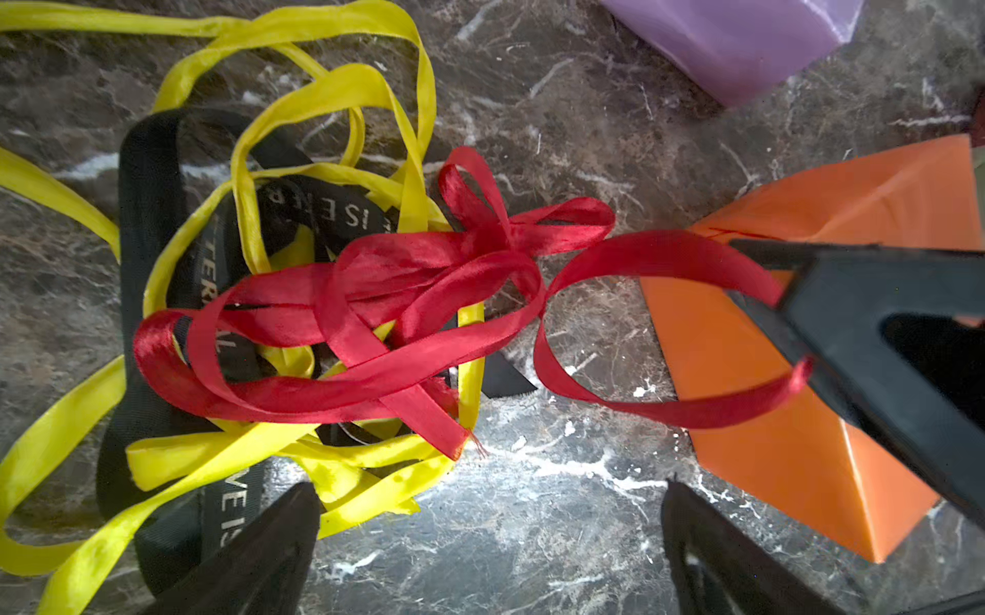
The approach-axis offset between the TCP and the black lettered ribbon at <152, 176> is 10.1 centimeters.
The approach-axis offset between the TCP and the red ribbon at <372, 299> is 9.8 centimeters.
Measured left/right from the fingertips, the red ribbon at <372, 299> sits 5.9 centimeters to the left.
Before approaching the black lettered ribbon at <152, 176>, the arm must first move 15.1 centimeters to the left and 6.8 centimeters up.
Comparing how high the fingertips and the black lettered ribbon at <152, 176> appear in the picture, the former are lower.
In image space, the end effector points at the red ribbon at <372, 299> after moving up.
